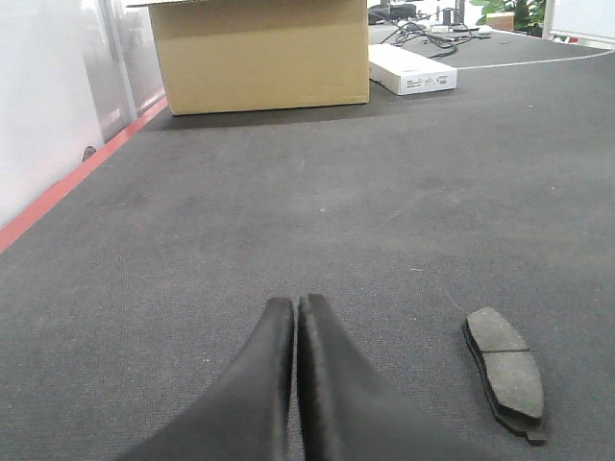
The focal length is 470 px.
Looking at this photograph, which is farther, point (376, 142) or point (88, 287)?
point (376, 142)

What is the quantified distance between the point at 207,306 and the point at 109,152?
1.893 ft

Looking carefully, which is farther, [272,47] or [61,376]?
[272,47]

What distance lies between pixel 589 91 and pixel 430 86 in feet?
1.051

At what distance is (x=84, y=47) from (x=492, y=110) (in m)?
0.804

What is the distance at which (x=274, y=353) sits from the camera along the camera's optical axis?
0.311ft

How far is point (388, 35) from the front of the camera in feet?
6.599

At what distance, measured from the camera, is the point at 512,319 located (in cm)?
37.5

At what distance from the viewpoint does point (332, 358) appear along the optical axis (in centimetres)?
9.2

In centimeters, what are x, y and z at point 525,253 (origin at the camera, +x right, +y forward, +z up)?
(21.9, 45.7, -3.9)

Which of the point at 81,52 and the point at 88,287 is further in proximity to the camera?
the point at 81,52

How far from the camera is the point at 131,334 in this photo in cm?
39.8

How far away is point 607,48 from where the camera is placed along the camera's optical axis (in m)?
1.372

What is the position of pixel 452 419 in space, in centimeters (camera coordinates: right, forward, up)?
(9.7, 29.8, -12.9)

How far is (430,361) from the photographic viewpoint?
0.343 meters

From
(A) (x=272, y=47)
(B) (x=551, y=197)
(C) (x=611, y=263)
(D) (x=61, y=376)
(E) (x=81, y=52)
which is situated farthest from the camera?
(A) (x=272, y=47)

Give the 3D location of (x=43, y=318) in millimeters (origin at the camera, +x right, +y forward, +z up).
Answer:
(-225, 429, -95)

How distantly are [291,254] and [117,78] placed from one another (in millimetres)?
793

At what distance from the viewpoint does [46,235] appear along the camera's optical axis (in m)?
0.586

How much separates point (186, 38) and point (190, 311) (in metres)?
0.766

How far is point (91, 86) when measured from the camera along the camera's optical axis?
951 millimetres

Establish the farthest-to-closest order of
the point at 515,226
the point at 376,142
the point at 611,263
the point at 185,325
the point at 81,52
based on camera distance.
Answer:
the point at 81,52
the point at 376,142
the point at 515,226
the point at 611,263
the point at 185,325

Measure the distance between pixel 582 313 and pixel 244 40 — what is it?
0.847 metres
